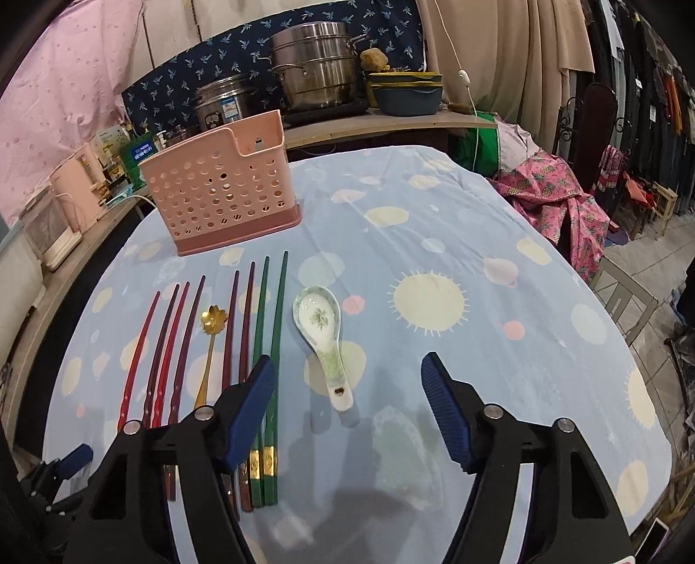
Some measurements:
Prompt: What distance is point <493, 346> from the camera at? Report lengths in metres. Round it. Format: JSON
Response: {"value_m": 0.18}

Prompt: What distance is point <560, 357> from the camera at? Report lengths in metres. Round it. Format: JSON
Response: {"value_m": 0.16}

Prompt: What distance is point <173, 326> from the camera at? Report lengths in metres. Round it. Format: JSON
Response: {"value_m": 0.23}

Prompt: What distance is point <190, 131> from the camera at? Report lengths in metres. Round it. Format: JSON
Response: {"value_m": 0.86}

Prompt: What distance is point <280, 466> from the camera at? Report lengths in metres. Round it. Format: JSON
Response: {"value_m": 0.14}

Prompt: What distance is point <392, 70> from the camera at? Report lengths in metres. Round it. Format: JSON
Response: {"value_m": 0.73}

